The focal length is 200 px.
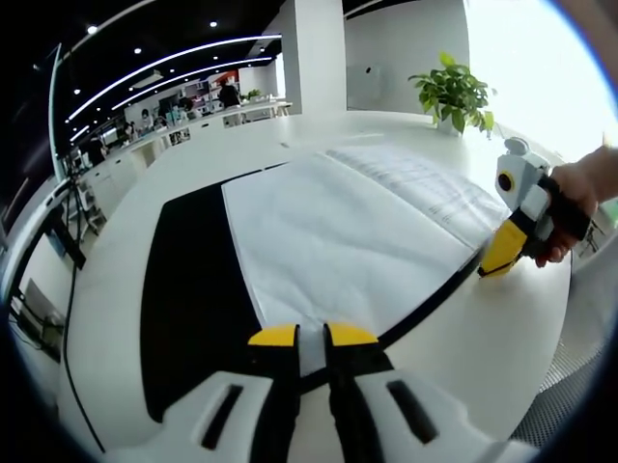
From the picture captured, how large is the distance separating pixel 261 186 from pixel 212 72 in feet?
22.760

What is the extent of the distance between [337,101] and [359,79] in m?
0.815

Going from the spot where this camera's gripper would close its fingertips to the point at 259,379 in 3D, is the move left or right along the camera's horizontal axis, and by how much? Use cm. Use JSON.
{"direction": "left", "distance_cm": 2.3}

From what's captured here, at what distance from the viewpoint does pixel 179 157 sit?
0.523 m

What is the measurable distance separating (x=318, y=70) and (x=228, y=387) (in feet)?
10.083

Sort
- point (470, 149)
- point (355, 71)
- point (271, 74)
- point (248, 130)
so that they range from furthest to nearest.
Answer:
point (271, 74), point (355, 71), point (248, 130), point (470, 149)

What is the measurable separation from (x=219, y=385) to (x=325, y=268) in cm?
11.8

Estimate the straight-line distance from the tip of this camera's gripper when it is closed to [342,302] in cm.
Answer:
2.7

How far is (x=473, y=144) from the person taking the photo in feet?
1.831

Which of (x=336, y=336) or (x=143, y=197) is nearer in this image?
(x=336, y=336)

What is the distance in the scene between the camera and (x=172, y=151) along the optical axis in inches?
25.23

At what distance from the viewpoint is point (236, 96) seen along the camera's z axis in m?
3.451

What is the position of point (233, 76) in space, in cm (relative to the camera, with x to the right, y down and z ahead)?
(-249.4, -491.4, 470.8)

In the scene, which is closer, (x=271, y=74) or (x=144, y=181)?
(x=144, y=181)

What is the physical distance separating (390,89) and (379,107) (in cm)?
39.4

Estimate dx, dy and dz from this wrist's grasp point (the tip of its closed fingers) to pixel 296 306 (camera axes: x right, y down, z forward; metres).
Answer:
(-0.014, -0.007, 0.019)

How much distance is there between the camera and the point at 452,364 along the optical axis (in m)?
0.088

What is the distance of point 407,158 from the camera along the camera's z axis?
33.7cm

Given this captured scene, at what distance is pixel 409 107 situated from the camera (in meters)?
2.227

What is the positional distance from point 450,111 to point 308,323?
87.2 centimetres

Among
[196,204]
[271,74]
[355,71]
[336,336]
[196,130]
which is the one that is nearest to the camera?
[336,336]

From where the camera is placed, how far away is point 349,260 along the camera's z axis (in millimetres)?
161

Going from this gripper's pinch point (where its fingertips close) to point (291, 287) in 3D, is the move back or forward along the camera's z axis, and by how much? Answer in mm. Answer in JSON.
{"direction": "forward", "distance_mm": 32}

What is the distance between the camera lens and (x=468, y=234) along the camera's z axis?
166mm

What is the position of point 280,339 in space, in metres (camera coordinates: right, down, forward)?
(-0.016, 0.054, 0.091)

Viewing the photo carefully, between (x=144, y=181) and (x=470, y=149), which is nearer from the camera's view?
(x=144, y=181)

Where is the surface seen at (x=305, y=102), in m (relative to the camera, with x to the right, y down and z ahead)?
(-0.086, -1.760, 2.383)
